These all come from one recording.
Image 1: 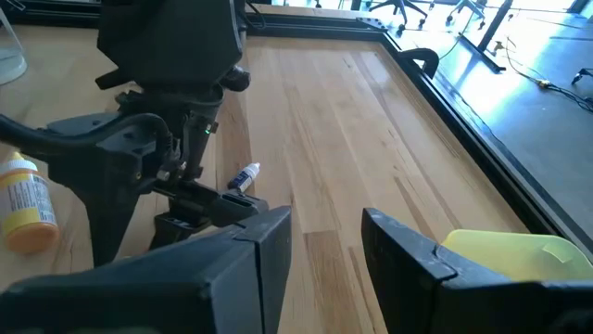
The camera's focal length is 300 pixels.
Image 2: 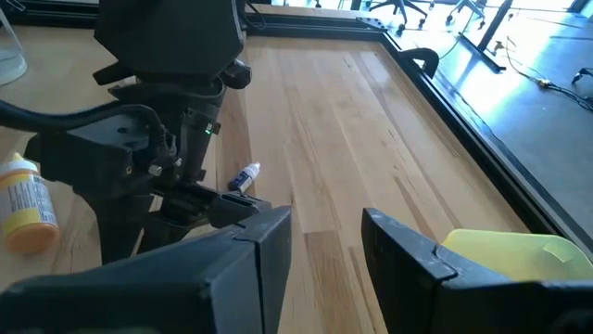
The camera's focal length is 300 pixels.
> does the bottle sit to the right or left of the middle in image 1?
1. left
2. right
1. left
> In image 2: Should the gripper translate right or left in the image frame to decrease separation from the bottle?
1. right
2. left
2. left
